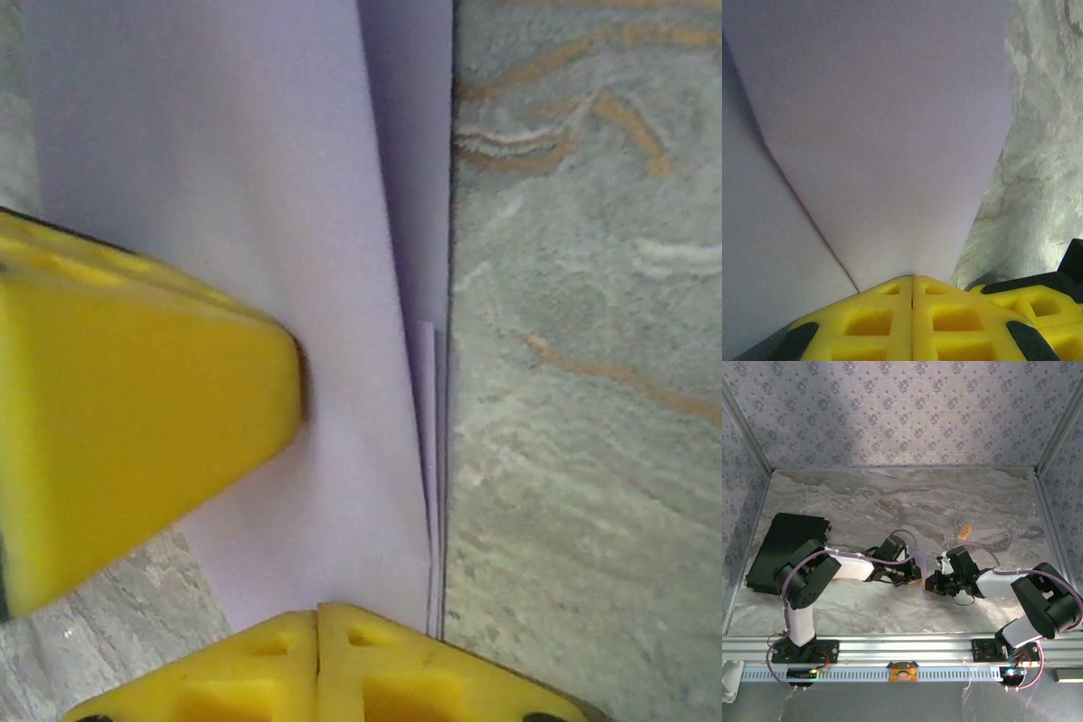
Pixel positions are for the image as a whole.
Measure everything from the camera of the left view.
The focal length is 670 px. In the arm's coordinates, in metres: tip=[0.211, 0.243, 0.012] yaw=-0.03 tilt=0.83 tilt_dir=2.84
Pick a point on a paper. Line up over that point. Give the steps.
Paper: pixel (225, 188)
Going straight down, the gripper lands at: (332, 634)
Error right in the picture ~ -0.017 m
Error up in the picture ~ 0.062 m
Picture right, in the arm's axes = (cos(yaw), sin(yaw)) = (cos(-0.03), sin(-0.03)) = (1.000, -0.030)
Picture up, in the arm's axes = (-sin(yaw), cos(yaw)) = (0.030, 1.000)
Move = error right * picture right + error up * picture up = -0.017 * (1.000, -0.030) + 0.062 * (0.030, 1.000) = (-0.015, 0.063) m
New position = tip + move = (0.211, 0.243) + (-0.015, 0.063) = (0.196, 0.306) m
Length of the move = sqrt((-0.015)**2 + 0.063**2) = 0.065 m
Lined up before the move (within 0.02 m)? 0.065 >= 0.02, so no
